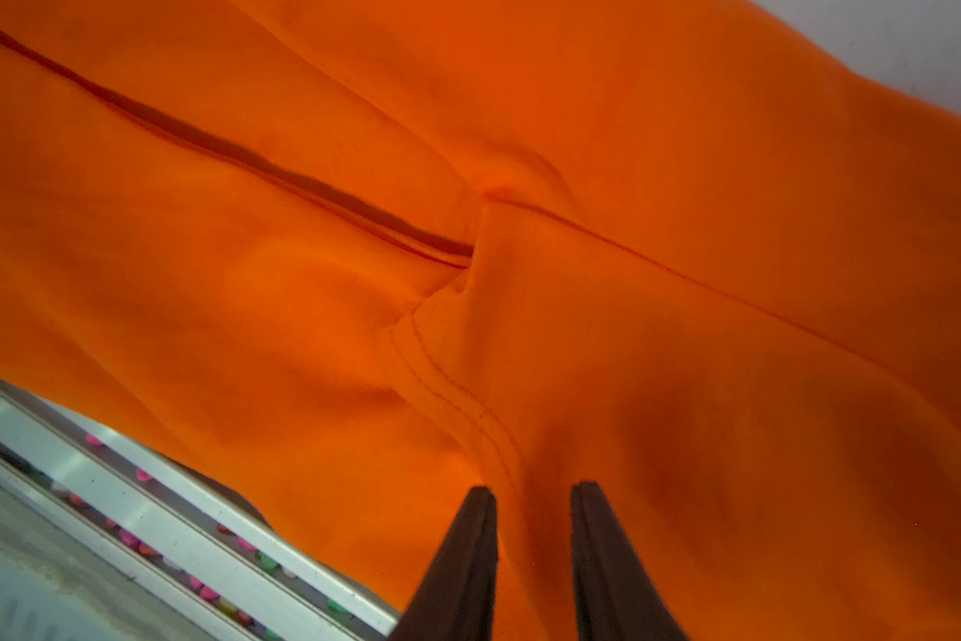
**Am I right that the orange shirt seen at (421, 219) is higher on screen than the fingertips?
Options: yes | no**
yes

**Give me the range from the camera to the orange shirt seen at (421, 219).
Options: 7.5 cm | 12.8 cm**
12.8 cm

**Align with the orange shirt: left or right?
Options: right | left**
left

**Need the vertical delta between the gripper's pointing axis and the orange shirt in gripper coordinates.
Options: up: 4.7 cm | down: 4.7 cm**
up: 4.7 cm

